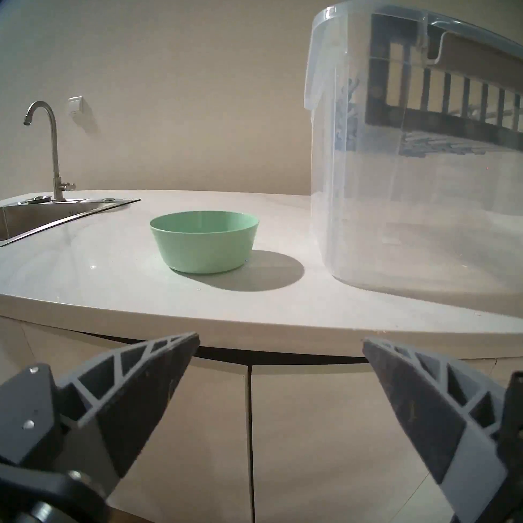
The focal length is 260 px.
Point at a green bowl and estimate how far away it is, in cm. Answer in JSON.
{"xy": [204, 241], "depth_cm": 23.8}
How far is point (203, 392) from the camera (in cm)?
19.6
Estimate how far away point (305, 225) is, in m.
0.51
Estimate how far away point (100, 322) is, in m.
0.20
